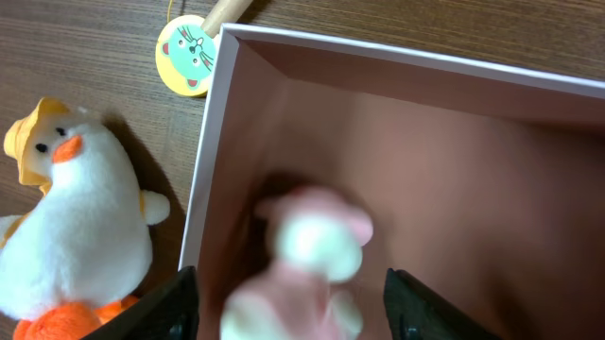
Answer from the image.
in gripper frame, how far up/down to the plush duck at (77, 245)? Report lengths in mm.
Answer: Down by 34 millimeters.
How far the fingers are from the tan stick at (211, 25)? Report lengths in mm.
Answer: 164 millimeters.
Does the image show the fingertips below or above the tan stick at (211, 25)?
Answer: Below.
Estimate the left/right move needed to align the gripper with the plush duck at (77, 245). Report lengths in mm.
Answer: Left by 120 millimeters.
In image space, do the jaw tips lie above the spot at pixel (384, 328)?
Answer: Yes.
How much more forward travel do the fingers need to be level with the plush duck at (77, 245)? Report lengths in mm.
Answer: 58 millimeters.
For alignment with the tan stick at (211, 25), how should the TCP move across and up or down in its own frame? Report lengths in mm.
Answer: Left by 55 millimeters; up by 74 millimeters.
